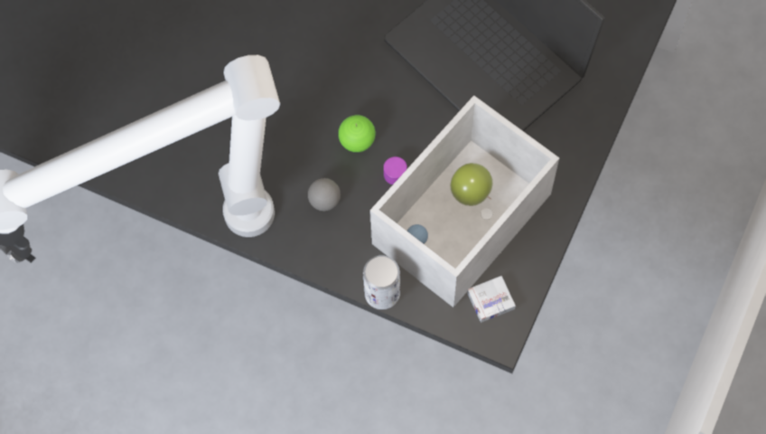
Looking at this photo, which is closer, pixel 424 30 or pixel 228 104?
pixel 228 104

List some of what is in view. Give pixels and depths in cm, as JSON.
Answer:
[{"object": "ball", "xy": [323, 194], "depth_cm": 285.1}, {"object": "box", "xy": [490, 298], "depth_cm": 281.0}]

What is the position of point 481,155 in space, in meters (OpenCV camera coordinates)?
(0.194, -0.121, 2.940)

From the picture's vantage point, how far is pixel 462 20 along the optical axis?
3041 millimetres

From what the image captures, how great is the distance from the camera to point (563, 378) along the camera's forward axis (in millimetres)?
3561

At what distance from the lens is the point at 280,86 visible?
3.006 m

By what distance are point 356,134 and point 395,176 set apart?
11.1 centimetres

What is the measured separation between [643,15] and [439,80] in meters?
0.444

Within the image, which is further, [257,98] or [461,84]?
[461,84]

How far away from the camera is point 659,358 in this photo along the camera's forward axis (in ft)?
11.733

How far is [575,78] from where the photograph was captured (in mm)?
2990

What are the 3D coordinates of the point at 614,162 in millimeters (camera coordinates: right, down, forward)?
(582, -137, 3768)

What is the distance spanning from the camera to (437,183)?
2.918 metres

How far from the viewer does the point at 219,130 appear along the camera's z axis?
2.971 meters

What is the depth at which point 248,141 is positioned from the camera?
2.548 m

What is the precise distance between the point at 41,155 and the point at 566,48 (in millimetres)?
1058

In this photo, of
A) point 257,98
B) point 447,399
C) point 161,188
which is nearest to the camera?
point 257,98

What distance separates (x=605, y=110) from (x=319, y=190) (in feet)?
1.960
